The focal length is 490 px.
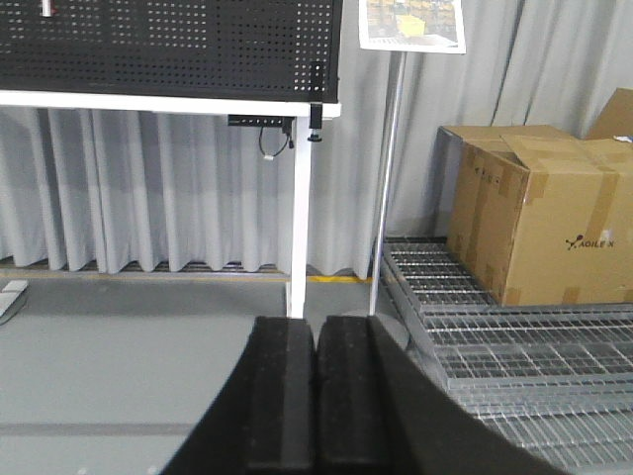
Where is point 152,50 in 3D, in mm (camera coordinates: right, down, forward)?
(-361, -385, 1102)

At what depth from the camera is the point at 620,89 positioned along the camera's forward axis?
1839 millimetres

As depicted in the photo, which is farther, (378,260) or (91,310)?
(91,310)

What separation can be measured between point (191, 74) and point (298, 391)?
1138mm

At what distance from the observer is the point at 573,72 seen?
2017 millimetres

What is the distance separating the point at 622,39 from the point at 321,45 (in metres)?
1.38

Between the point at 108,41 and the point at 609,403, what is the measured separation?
1.66m

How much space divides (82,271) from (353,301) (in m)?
1.12

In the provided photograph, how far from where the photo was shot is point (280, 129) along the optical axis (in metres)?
1.89

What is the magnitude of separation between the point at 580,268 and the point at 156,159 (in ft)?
5.07

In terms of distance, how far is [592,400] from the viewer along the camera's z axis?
1440mm

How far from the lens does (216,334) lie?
1.71 m

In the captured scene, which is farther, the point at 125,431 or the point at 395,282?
the point at 395,282

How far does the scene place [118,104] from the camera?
3.666 feet

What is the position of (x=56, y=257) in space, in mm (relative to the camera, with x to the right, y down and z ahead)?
(-1043, 139, 2003)

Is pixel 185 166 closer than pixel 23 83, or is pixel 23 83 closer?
pixel 23 83

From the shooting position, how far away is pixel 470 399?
1.38 meters

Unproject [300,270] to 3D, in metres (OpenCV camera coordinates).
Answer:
(-0.047, 0.154, 1.586)

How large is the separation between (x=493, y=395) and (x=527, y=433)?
130 mm

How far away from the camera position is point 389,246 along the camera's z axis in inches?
79.84

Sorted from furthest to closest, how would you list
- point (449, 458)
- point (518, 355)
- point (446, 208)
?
point (446, 208)
point (518, 355)
point (449, 458)

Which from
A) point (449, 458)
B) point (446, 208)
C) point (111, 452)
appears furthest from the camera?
point (446, 208)

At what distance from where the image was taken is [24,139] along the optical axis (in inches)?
73.39
